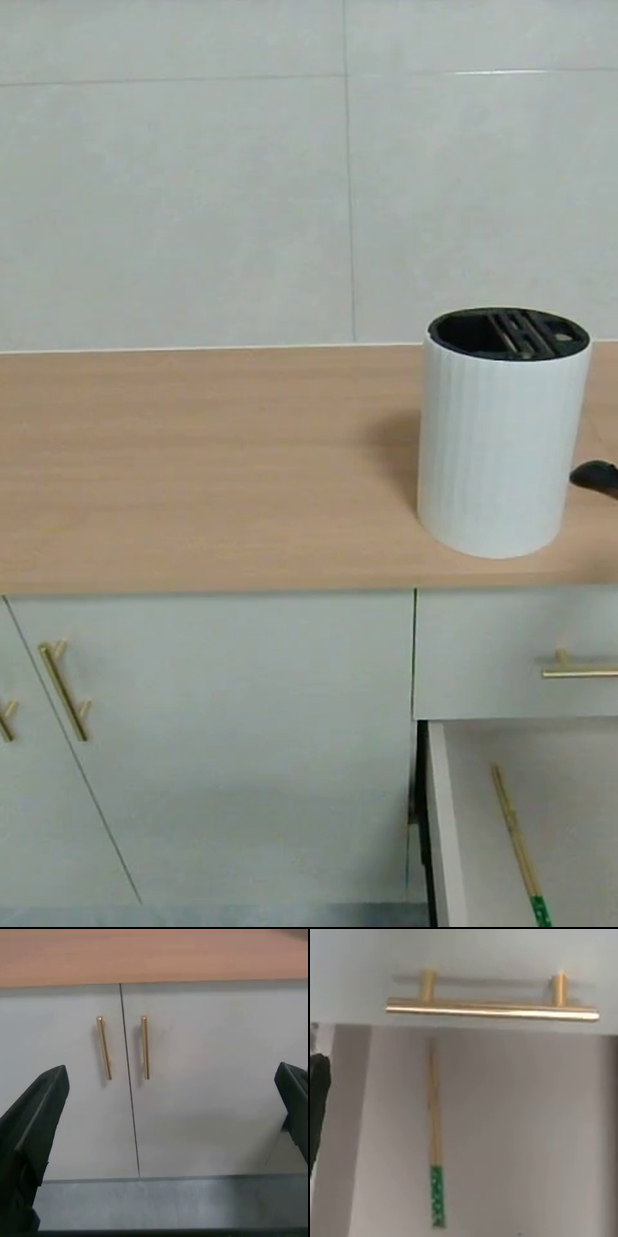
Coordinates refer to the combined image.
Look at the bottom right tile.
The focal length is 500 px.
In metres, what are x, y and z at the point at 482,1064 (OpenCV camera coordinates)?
(0.021, -0.020, 0.561)

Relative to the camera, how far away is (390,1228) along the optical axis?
0.543 m

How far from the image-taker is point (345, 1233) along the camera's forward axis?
533mm

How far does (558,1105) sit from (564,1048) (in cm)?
6.8

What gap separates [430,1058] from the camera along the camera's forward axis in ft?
1.862

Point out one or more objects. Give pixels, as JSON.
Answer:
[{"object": "gold handle", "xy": [489, 1005]}]

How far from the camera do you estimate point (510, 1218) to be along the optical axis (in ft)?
1.771

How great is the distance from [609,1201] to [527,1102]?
0.462ft

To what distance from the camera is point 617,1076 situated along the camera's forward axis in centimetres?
56.0

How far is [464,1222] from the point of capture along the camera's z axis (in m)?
0.542

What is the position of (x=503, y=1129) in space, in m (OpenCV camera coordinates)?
(0.044, 0.052, 0.546)

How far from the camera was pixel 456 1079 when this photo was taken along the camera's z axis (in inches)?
22.02

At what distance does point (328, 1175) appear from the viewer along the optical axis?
1.565 feet

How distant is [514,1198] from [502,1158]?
0.045 m
